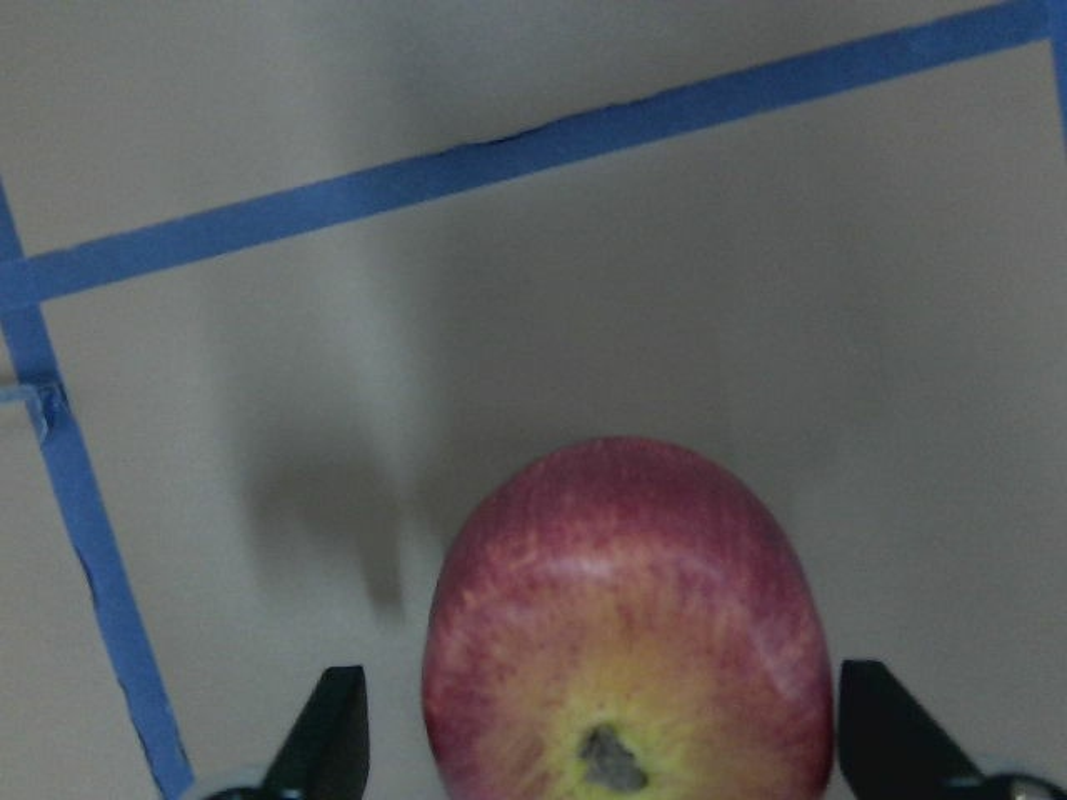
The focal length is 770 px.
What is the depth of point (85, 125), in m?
0.169
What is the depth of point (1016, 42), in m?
0.173
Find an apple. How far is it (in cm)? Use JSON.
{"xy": [627, 627], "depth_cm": 12.8}
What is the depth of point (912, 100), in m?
0.175
